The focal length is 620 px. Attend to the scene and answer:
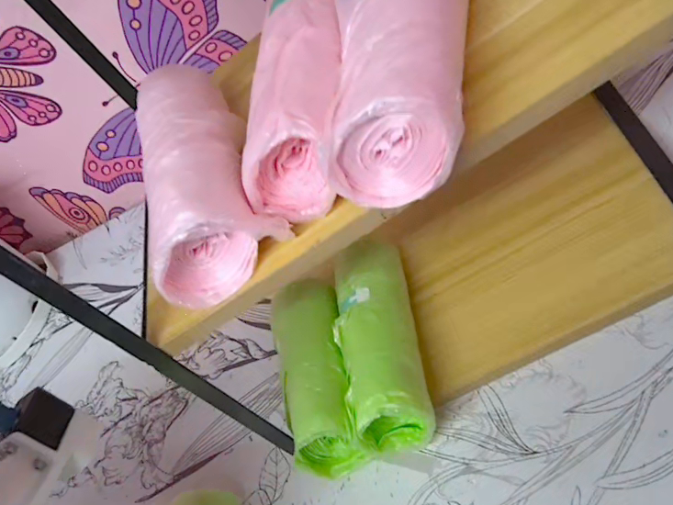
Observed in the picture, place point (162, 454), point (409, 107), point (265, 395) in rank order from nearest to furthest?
point (409, 107)
point (265, 395)
point (162, 454)

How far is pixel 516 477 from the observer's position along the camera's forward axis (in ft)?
1.174

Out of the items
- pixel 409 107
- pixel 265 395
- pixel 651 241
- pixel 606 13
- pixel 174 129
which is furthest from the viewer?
pixel 265 395

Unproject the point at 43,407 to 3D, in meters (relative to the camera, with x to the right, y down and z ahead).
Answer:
(-0.170, 0.085, 0.352)

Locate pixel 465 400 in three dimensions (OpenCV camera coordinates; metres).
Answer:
(0.087, 0.094, 0.405)

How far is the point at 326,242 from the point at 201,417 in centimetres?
30.7

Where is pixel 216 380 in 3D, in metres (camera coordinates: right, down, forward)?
(-0.109, 0.110, 0.554)

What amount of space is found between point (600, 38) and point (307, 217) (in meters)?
0.141

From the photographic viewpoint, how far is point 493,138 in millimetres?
270

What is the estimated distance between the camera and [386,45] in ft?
0.846

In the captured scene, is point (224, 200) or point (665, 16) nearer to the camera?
point (665, 16)

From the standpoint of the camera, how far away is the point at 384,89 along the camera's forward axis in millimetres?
240

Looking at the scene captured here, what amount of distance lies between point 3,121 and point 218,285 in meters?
0.583

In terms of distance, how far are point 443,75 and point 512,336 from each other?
202mm

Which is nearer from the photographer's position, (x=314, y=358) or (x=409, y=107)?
(x=409, y=107)

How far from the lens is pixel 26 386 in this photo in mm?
729

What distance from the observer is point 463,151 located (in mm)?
272

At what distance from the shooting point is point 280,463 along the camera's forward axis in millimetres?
463

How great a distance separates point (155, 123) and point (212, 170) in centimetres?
6.0

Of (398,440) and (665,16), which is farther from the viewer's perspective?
(398,440)

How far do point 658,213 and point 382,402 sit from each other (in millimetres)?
205

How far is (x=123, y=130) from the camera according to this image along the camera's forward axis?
0.764m

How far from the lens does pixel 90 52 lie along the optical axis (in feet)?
1.401
